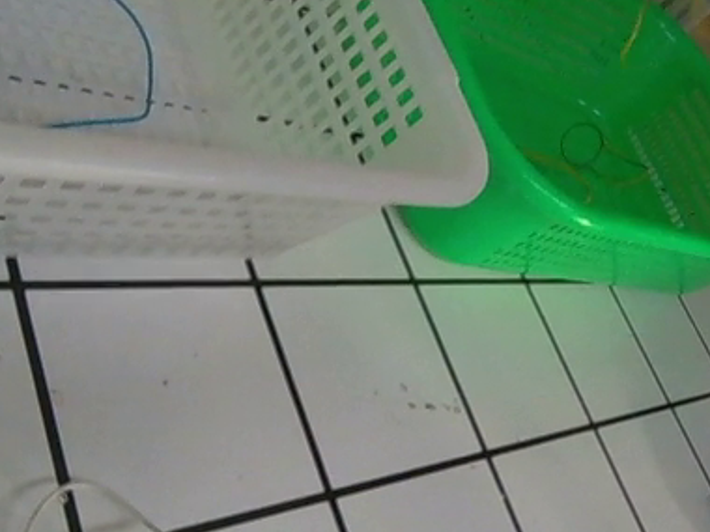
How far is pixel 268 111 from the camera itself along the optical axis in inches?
14.26

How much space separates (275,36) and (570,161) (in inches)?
11.96

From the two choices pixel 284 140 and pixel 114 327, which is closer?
pixel 114 327

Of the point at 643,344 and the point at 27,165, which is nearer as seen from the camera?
the point at 27,165

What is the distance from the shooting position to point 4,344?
25.5 centimetres

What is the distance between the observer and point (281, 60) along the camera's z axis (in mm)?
363

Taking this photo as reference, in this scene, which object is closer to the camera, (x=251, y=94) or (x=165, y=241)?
(x=165, y=241)

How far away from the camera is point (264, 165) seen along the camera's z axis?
0.703 ft

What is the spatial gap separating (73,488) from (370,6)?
0.230 meters

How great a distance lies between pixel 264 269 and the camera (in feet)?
1.124

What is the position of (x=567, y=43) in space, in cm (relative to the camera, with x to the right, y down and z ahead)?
(17.2, -17.9, 60.6)

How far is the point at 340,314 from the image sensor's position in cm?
35.4

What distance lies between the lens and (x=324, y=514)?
0.288 meters

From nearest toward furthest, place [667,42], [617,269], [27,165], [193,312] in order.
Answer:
[27,165] → [193,312] → [617,269] → [667,42]

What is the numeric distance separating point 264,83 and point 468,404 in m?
0.187

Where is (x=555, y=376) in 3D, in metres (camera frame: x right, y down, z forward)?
(0.120, 0.066, 0.429)

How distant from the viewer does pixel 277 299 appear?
0.337 meters

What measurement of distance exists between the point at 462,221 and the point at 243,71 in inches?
5.16

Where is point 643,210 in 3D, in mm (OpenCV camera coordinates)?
(246, -48, 619)

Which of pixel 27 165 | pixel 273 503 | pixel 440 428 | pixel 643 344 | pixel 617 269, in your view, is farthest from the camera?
pixel 643 344

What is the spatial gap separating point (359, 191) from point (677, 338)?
1.314ft

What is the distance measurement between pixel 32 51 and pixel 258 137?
0.100 meters

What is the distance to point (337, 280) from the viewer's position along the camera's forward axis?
14.39 inches
